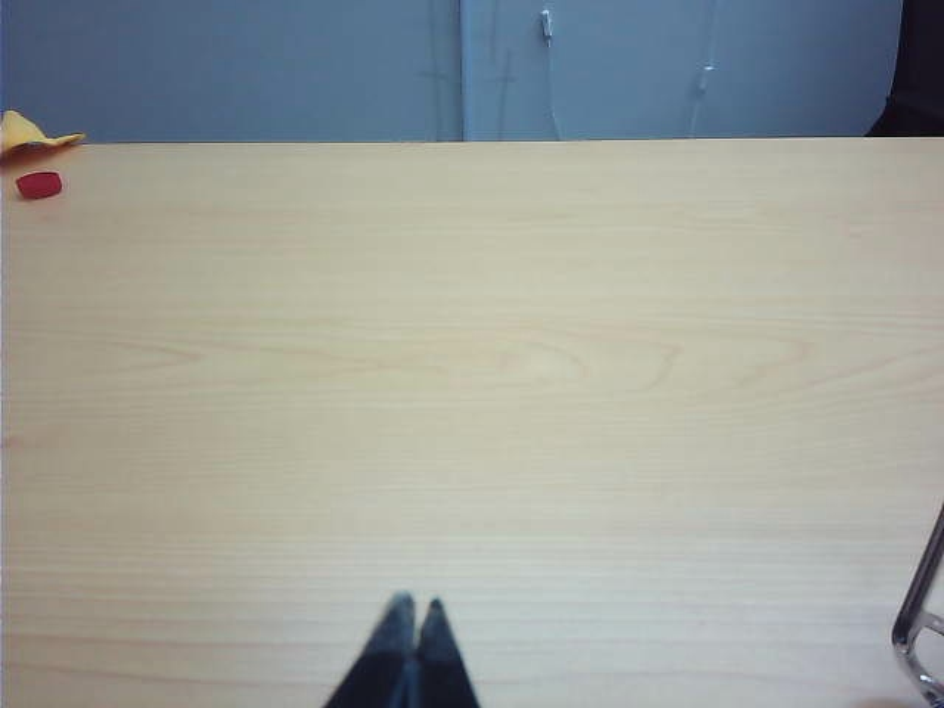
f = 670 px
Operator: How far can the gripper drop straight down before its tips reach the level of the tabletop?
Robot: 0.128 m.
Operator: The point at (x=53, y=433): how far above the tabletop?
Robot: 0.000 m.
